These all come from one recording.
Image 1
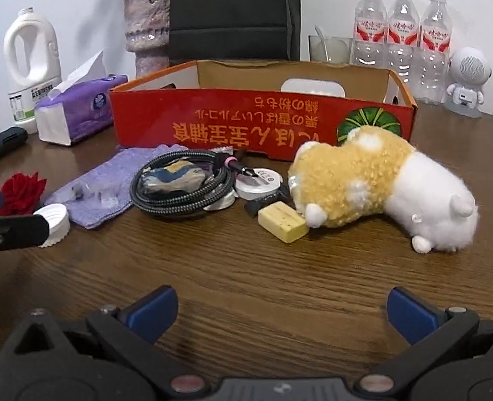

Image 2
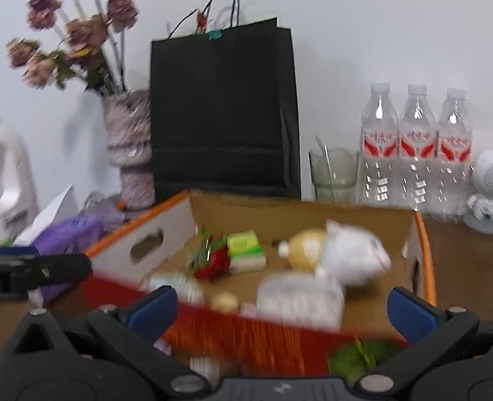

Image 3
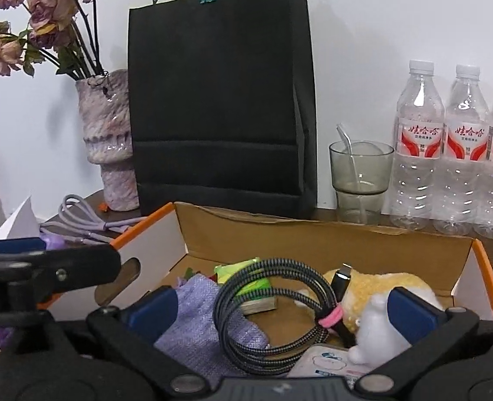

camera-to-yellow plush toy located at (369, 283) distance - 22 centimeters
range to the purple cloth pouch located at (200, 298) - 24 centimeters
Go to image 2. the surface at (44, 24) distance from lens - 51 centimeters
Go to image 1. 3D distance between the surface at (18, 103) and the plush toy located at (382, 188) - 61 centimeters
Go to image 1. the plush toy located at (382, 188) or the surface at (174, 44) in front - the plush toy located at (382, 188)
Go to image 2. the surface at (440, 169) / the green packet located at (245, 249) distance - 33 centimeters
